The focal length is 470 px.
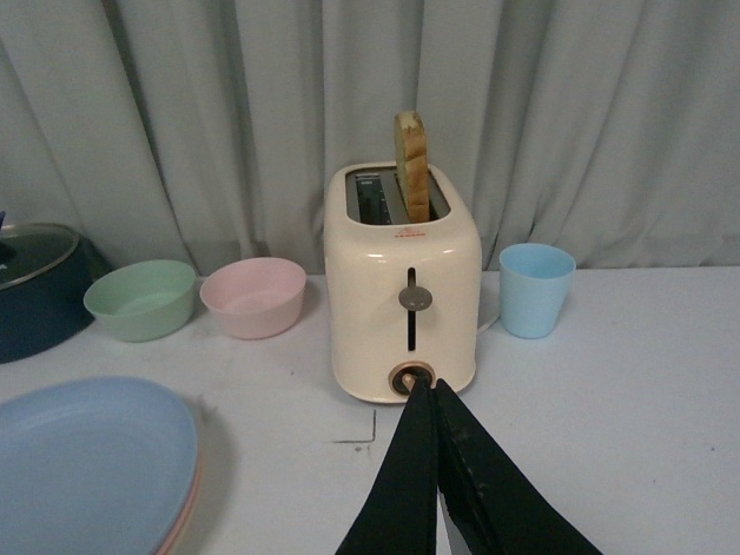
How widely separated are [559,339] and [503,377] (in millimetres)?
93

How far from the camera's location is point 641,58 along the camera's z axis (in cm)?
46.6

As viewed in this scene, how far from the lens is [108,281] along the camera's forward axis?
565mm

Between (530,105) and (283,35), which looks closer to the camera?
(283,35)

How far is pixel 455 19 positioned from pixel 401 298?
278 mm

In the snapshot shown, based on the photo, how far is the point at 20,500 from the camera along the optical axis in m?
0.351

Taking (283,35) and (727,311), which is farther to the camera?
(727,311)

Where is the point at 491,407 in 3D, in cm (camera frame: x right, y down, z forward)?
(11.2, 11.9, 42.7)

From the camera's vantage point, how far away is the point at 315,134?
0.516 metres

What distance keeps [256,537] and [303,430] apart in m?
0.098

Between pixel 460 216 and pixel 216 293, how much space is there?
1.038 feet

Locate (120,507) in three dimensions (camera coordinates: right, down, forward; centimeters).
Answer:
(-18.4, 17.0, 34.3)

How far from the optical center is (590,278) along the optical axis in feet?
2.018

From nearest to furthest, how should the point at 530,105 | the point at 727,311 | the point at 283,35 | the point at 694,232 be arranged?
the point at 283,35
the point at 530,105
the point at 727,311
the point at 694,232

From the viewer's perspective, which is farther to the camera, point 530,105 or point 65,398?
point 530,105

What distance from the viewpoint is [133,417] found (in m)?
0.407

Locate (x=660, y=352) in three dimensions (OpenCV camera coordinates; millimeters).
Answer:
(304, 79, 485)

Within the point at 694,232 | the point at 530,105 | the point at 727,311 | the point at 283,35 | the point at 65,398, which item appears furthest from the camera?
the point at 694,232

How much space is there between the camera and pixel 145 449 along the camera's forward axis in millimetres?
384

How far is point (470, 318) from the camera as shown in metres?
0.388

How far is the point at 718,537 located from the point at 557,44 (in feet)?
1.402

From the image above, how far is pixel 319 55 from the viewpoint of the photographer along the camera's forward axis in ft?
1.562

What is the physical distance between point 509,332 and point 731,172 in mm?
317
